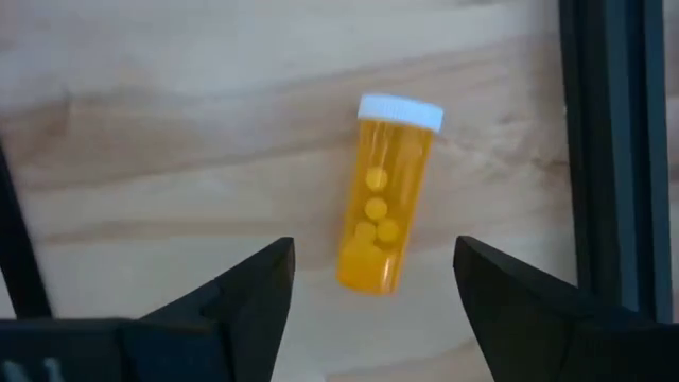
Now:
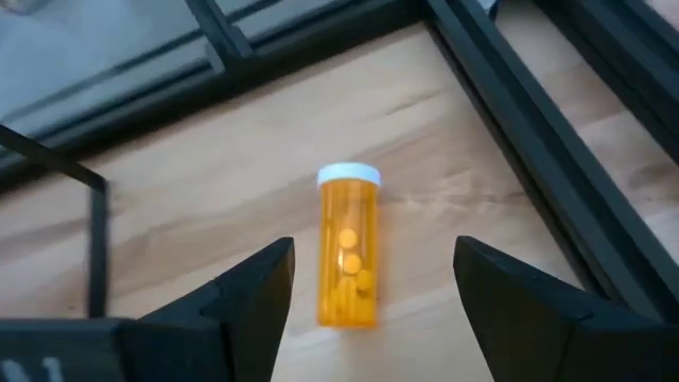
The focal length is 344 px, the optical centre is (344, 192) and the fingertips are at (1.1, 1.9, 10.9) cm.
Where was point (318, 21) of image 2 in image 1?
out of view
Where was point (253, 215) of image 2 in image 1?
[245, 114]
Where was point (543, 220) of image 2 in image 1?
[573, 197]
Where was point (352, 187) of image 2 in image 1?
[407, 133]
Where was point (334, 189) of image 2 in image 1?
[384, 128]
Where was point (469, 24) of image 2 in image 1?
out of view
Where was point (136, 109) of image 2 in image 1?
out of view
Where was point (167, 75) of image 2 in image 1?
out of view
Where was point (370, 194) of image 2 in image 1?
[425, 144]
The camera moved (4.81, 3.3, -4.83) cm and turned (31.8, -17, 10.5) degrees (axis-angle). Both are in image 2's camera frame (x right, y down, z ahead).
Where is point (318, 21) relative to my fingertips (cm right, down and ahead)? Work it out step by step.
In image 1: out of view, so can't triangulate
Estimated depth ~ 18.6 cm
Right of the camera = (x - centre x) * depth / focal length = (318 - 344) * 18.6 / 344 = -1.4 cm
Down from the camera = (y - centre y) * depth / focal length = (21 - 192) * 18.6 / 344 = -9.2 cm
Offset = (right, down, depth) - fingertips = (-1.4, -9.2, 18.6) - (1.1, 1.9, 10.9) = (-2.5, -11.1, 7.7) cm
Between the fingers? no
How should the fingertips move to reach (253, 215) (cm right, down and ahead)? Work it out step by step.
In image 1: (245, 114)
Lens distortion: small
Without the rotation = (245, 114) rotated by (-31.8, 17, -10.5) degrees = (356, 320)
Disparity in y = 320 - 215 = 105 px
Pixels from centre = 320 - 192 = 128 px
Depth = (focal length * move down - pixels from centre * move ahead) / disparity = (344 * 3.3 - 128 * (-4.83)) / 105 = (1135.2 - (-618.24)) / 105 = 1753.44 / 105 = 16.7 cm
Right of the camera = (x - centre x) * depth / focal length = (253 - 344) * 16.7 / 344 = -4.4 cm
Down from the camera = (y - centre y) * depth / focal length = (215 - 192) * 16.7 / 344 = 1.1 cm
Offset = (right, down, depth) - fingertips = (-4.4, 1.1, 16.7) - (1.1, 1.9, 10.9) = (-5.5, -0.8, 5.8) cm
Between the fingers? no
